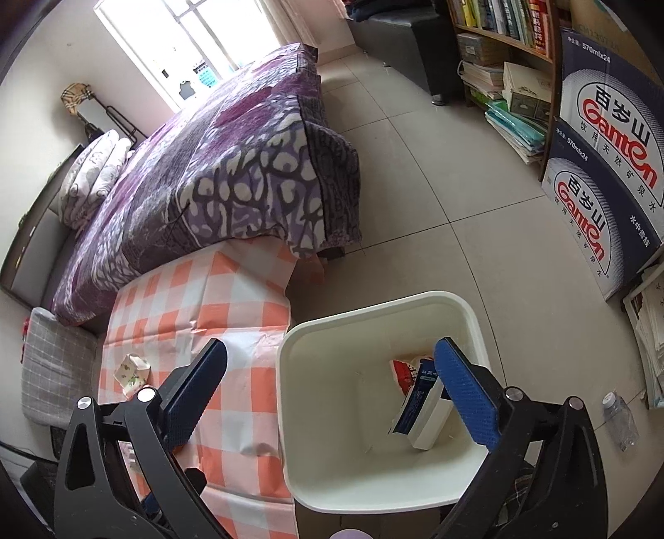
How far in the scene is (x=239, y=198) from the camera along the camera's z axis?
40.9 centimetres

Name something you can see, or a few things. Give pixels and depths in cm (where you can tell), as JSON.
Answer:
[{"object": "red wrapper", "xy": [403, 371], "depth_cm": 40.9}, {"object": "blue-and-white box", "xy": [419, 398], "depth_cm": 38.0}, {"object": "bin", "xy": [374, 311], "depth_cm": 26.6}, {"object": "plastic bottle", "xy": [621, 419]}]

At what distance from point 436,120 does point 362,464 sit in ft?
3.438

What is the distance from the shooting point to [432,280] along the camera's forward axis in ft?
1.730

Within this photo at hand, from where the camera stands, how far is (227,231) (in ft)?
1.469

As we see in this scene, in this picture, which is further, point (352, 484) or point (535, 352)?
point (535, 352)

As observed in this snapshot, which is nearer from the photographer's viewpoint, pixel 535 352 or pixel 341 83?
pixel 535 352

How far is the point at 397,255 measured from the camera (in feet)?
1.930

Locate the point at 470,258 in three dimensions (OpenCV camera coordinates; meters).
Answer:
(0.311, -0.028, 0.515)

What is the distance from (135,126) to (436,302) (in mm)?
3027

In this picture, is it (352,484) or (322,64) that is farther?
(322,64)

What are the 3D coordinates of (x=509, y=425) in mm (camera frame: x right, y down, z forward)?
(51, 45, 51)

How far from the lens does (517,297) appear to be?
43.5cm

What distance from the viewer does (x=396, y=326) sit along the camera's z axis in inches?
11.40

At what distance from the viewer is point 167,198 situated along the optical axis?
440 mm

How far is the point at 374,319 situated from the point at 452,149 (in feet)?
2.254

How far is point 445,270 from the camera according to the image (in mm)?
526

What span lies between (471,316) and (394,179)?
0.581 m
